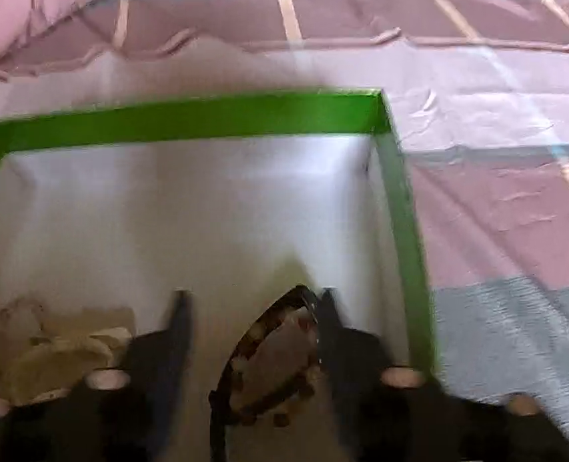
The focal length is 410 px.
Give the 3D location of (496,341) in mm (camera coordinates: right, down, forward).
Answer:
(123, 66, 210)

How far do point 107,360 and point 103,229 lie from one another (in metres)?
0.10

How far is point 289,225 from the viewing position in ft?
0.85

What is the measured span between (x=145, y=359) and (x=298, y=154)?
193 millimetres

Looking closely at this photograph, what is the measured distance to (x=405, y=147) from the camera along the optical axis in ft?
0.96

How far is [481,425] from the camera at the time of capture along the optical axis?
0.227ft

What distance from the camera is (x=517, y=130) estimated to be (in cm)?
30.2

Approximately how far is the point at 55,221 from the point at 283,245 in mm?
167

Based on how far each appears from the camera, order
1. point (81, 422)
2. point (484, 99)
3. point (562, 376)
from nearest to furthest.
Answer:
point (81, 422) < point (562, 376) < point (484, 99)

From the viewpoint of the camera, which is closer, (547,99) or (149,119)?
(149,119)

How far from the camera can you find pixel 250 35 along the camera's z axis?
1.276ft

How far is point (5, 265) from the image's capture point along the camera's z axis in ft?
0.80

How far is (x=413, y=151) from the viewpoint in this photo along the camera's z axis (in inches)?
11.44

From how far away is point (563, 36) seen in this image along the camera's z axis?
1.277 feet

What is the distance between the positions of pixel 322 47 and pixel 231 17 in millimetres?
118

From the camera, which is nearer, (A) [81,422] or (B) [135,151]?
(A) [81,422]

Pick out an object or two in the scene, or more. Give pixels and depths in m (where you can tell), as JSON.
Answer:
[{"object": "red bead bracelet", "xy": [270, 377]}, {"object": "striped sheet", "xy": [563, 230], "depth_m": 0.248}]

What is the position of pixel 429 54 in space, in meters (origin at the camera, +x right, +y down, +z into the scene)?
(0.147, -0.171, 0.362)
